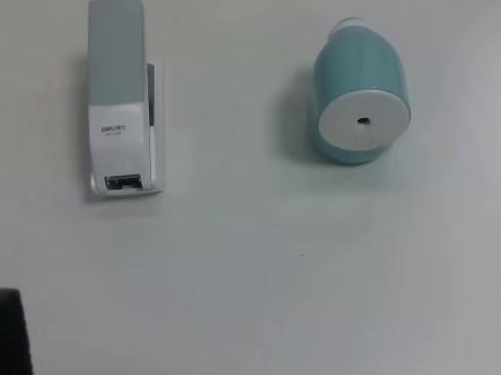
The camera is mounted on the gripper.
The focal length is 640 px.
**Question:** How wide do my fingers need to spread to hold the sharpener at (358,96) (mm)? Roughly is fine.
**Answer:** The width of the sharpener at (358,96) is 60 millimetres.

**Question:** The sharpener at (358,96): how long (mm)? Roughly is fine.
**Answer:** The longest side of the sharpener at (358,96) is approximately 102 millimetres.

**Question:** Give me the depth of the stapler at (123,94). Measure in mm. Roughly is fine.
**Answer:** From the viewpoint of this photo, the stapler at (123,94) is 422 millimetres away.

**Question:** Can you measure the stapler at (123,94) to the sharpener at (358,96) (mm)? Roughly is fine.
**Answer:** As the crow flies, the stapler at (123,94) to the sharpener at (358,96) is 153 millimetres.

